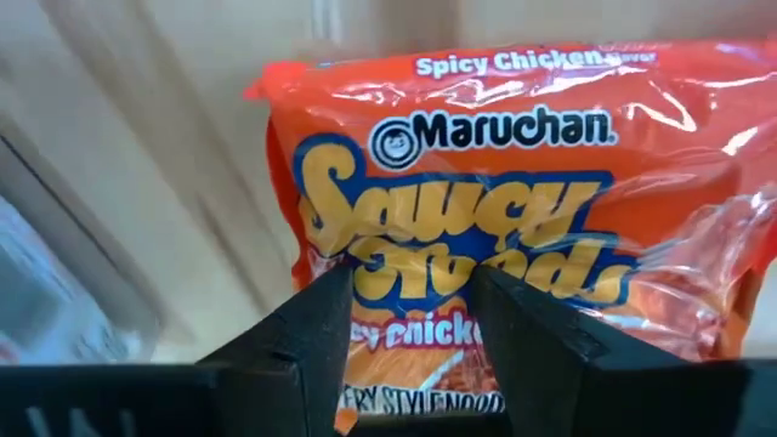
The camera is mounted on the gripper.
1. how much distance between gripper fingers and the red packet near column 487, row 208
29 millimetres
